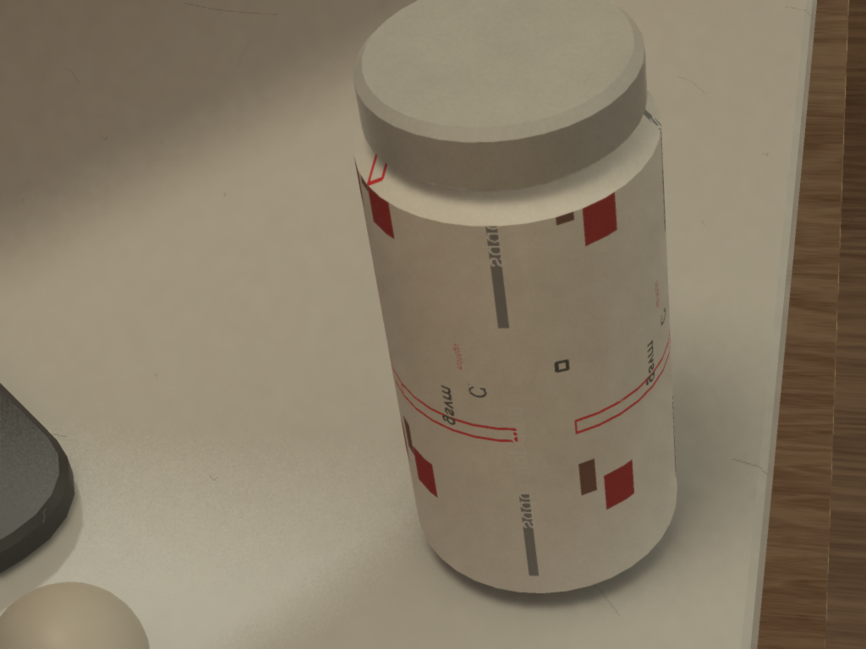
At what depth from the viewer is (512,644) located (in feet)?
1.36

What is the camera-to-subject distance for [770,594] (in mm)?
972

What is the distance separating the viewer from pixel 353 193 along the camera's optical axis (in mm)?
556

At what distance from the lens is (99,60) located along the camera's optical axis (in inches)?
24.96

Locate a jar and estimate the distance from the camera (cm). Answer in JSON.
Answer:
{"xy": [523, 282], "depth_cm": 35.8}

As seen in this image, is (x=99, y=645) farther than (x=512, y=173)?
Yes

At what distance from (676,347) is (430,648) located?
11.7 centimetres

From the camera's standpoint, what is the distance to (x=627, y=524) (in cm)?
41.2

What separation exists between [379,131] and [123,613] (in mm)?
125

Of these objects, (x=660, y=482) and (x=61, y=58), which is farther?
(x=61, y=58)

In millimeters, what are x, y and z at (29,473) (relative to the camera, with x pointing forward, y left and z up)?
(463, 103, -38)

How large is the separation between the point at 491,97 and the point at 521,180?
0.02 m

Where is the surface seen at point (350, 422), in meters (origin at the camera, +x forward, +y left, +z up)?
(0.478, 0.022, -0.026)

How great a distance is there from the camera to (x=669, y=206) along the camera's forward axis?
1.748 ft

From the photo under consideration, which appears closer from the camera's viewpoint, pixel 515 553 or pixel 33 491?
pixel 515 553

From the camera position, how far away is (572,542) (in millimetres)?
408

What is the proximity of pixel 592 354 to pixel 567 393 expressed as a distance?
1.0cm

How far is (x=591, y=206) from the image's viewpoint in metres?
0.35
